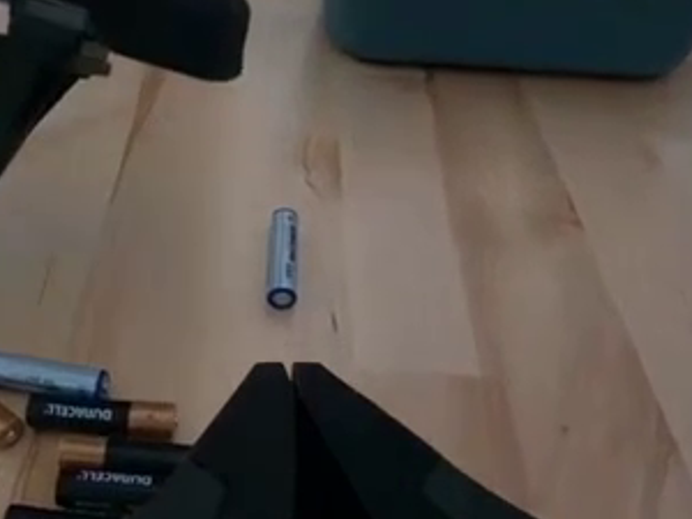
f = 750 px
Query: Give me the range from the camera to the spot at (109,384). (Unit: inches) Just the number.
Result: 8.6
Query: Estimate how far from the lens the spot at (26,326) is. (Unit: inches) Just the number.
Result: 9.2
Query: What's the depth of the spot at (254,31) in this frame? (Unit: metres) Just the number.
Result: 0.407
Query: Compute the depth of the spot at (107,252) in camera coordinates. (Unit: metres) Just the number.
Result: 0.264
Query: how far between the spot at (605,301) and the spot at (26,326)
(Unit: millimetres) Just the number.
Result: 198
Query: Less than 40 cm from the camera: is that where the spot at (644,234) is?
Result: Yes
